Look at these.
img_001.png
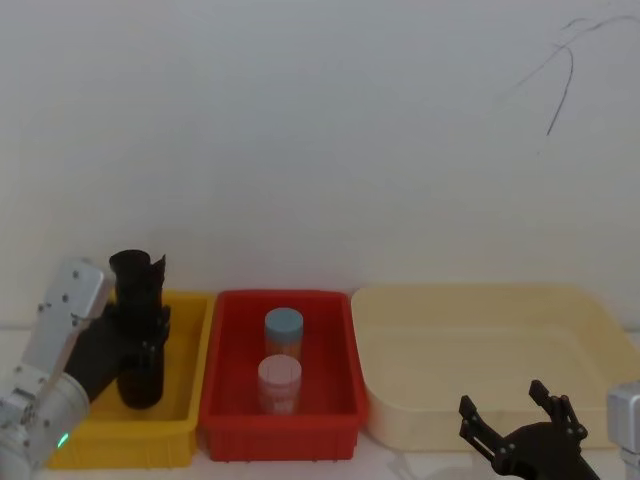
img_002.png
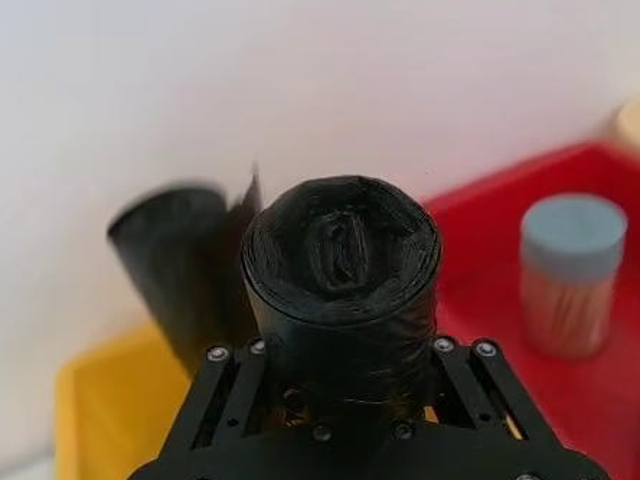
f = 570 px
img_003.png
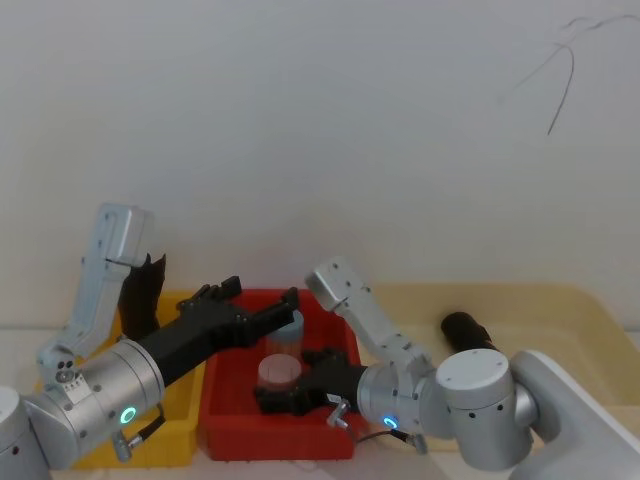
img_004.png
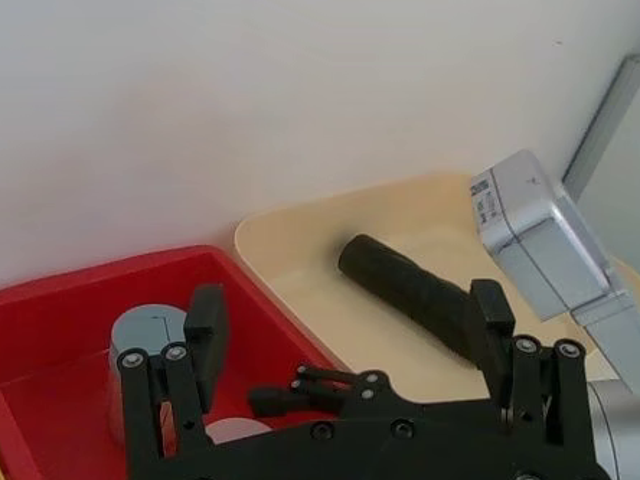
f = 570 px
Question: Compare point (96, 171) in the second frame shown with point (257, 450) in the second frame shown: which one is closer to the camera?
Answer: Point (257, 450) in the second frame shown is the nearer one.

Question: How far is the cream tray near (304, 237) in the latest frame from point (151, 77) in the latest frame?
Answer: Approximately 22 centimeters.

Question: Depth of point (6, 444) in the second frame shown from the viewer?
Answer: Close to 31 centimeters.

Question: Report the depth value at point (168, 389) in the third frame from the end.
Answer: About 29 centimeters.

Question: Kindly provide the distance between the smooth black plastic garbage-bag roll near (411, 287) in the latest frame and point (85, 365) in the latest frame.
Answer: My estimate is 28 centimeters.

